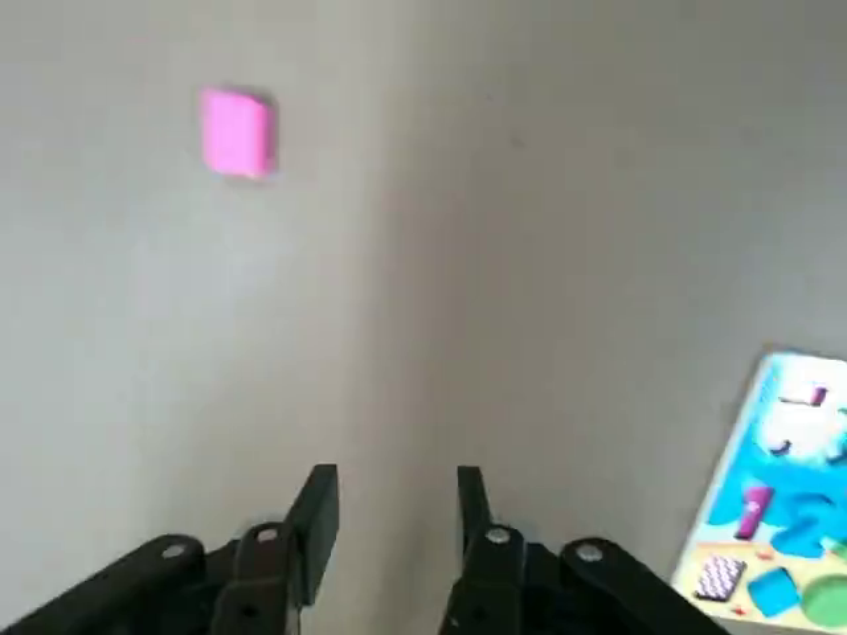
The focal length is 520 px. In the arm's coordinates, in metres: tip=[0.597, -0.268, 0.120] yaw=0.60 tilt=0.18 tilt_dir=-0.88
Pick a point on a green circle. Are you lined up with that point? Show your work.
Green circle: at (825, 595)
Where the gripper would land: (410, 347)
Offset right in the image: about 0.260 m
Offset up in the image: about -0.168 m
Image right, in the arm's axes = (cos(yaw), sin(yaw)) = (cos(0.60), sin(0.60)) = (0.825, 0.565)
Image up, in the arm's axes = (-sin(yaw), cos(yaw)) = (-0.565, 0.825)
Move = offset right * image right + offset up * image up = 0.260 * (0.825, 0.565) + (-0.168) * (-0.565, 0.825) = (0.309, 0.008) m
Goal = tip + move = (0.597, -0.268) + (0.309, 0.008) = (0.906, -0.260) m
Distance to move = sqrt(0.309^2 + 0.008^2) = 0.309 m
Lined up (within 0.02 m)? 0.309 >= 0.02, so no
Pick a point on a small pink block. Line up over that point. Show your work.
Small pink block: at (236, 119)
Where the gripper would land: (410, 347)
Offset right in the image: about -0.077 m
Offset up in the image: about 0.114 m
Image right, in the arm's axes = (cos(yaw), sin(yaw)) = (cos(0.60), sin(0.60)) = (0.825, 0.565)
Image up, in the arm's axes = (-sin(yaw), cos(yaw)) = (-0.565, 0.825)
Move = offset right * image right + offset up * image up = -0.077 * (0.825, 0.565) + 0.114 * (-0.565, 0.825) = (-0.128, 0.051) m
Goal = tip + move = (0.597, -0.268) + (-0.128, 0.051) = (0.469, -0.217) m
Distance to move = sqrt((-0.128)^2 + 0.051^2) = 0.138 m
Lined up before moving (within 0.02 m)? 0.138 >= 0.02, so no
